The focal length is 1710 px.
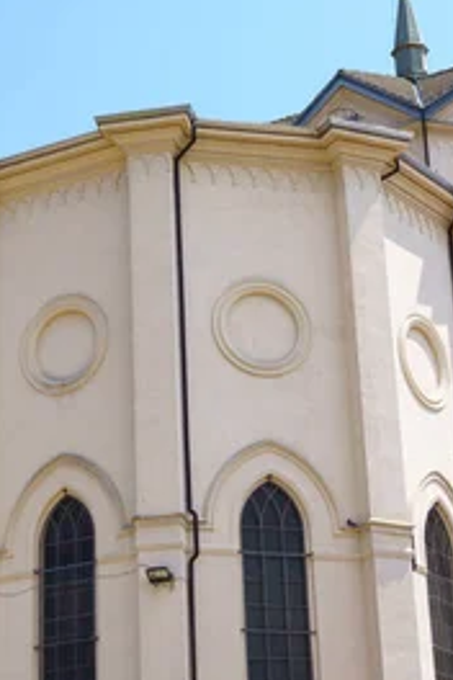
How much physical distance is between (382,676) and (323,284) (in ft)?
21.0

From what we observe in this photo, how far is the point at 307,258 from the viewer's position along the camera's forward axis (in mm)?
28726

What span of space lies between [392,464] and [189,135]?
6315mm

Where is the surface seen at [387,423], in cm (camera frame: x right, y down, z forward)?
(258, 133, 2786)

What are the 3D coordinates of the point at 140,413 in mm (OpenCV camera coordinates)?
(-1363, 1155, 27092)

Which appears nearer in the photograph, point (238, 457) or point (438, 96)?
point (238, 457)

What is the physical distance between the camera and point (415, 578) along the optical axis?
27.6 m

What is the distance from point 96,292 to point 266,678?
268 inches

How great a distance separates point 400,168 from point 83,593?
9.02 meters

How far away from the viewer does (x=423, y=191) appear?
1201 inches

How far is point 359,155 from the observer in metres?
28.9

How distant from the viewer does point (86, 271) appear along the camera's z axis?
94.0ft

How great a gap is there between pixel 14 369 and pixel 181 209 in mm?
3906

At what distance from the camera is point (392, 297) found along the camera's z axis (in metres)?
29.0

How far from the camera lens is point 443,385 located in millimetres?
30169

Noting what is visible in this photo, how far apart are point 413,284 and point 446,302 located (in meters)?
1.26

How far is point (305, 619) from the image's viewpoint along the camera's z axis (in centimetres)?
2692

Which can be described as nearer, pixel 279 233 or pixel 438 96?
pixel 279 233

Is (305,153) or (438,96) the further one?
(438,96)

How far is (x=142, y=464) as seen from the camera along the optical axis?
2680 centimetres

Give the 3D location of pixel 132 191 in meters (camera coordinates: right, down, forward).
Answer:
(-1.55, -2.45, 28.25)
